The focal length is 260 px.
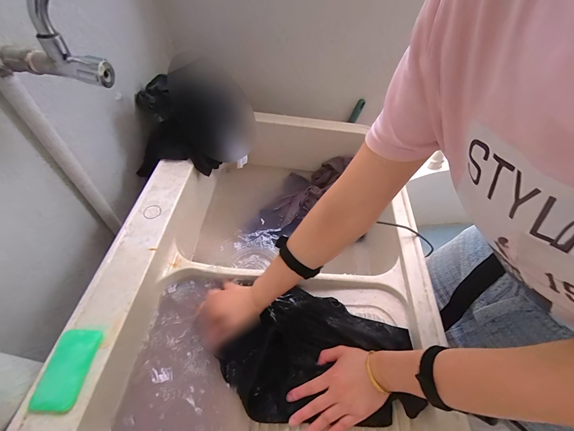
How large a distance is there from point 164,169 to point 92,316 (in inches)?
13.07

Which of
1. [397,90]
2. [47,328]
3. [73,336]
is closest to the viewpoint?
[397,90]

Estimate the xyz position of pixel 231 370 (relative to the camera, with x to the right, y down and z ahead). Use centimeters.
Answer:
(-9.6, 27.2, 45.8)

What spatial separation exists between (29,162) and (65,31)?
0.855 ft

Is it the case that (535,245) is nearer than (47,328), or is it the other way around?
(535,245)

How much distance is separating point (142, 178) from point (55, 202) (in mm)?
245

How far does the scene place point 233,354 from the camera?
0.453 m

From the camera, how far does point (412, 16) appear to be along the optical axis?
27.20 inches

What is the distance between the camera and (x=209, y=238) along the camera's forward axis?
0.852m

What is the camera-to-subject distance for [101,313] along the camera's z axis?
0.413m

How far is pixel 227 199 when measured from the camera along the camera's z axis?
0.855 m

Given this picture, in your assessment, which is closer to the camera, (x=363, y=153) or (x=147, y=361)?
(x=363, y=153)

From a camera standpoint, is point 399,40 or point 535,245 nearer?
point 535,245

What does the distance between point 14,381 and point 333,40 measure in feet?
3.041

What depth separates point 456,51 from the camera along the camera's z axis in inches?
8.23

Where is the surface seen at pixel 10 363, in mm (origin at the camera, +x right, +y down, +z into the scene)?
(-367, 196, 348)

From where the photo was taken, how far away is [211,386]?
0.446 metres

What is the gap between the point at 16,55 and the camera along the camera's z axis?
321 mm

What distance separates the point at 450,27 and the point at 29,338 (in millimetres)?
763

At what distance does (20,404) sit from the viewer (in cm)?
33.5

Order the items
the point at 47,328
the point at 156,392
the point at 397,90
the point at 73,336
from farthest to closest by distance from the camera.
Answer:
the point at 47,328 > the point at 156,392 > the point at 73,336 > the point at 397,90

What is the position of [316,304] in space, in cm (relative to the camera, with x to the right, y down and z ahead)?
(5.7, 17.2, 50.5)

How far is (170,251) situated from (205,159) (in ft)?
0.773
